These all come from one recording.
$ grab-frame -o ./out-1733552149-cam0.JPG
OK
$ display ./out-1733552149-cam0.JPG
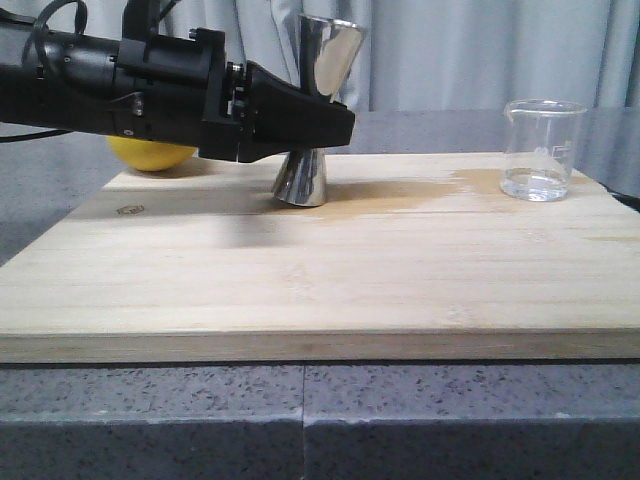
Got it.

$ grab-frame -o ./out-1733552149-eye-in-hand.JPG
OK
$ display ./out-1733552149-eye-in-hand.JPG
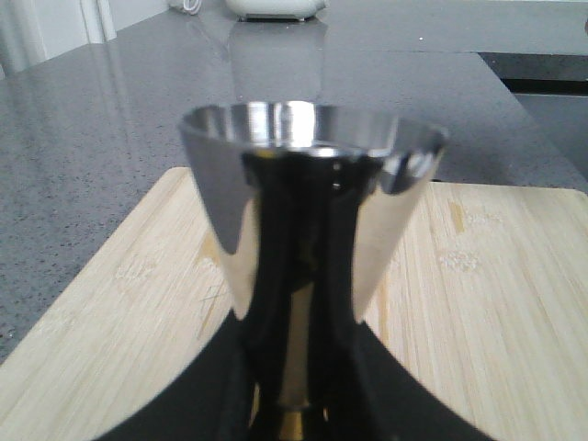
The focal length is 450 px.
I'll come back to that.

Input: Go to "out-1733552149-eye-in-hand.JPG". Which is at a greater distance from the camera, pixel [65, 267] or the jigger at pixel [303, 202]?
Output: Pixel [65, 267]
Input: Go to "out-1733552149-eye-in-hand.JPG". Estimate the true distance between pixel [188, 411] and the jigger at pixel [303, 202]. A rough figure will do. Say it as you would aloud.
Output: Four centimetres
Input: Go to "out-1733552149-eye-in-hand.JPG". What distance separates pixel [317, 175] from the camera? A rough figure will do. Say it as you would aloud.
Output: Six centimetres
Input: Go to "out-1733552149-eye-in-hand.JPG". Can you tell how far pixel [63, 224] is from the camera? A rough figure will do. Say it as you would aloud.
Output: Twenty-nine centimetres
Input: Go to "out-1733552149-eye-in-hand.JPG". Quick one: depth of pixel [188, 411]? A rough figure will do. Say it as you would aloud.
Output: Seven centimetres
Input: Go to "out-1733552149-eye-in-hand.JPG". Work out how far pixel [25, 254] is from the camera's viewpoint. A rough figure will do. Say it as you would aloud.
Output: Twenty-seven centimetres
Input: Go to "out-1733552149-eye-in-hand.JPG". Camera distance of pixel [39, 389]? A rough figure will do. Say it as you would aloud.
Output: Seventeen centimetres
